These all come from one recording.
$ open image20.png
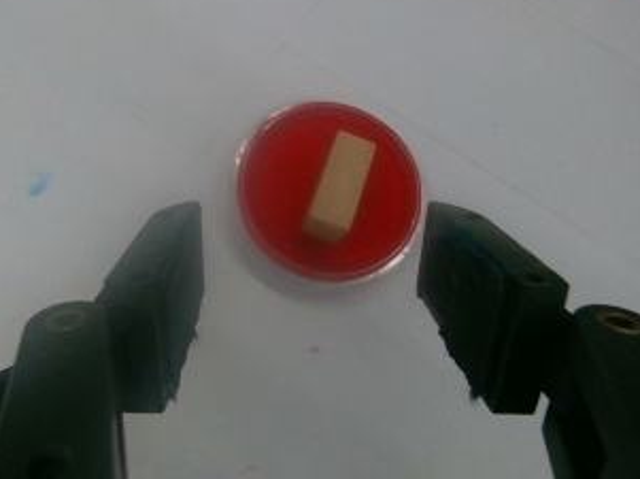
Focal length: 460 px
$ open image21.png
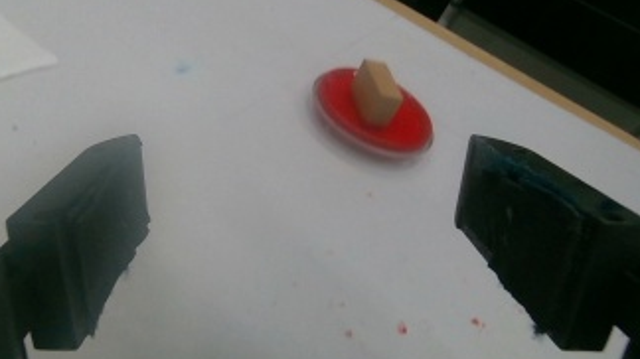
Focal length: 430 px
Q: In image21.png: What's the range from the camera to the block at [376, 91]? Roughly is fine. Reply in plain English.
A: The block at [376, 91] has a depth from the camera of 24 centimeters.
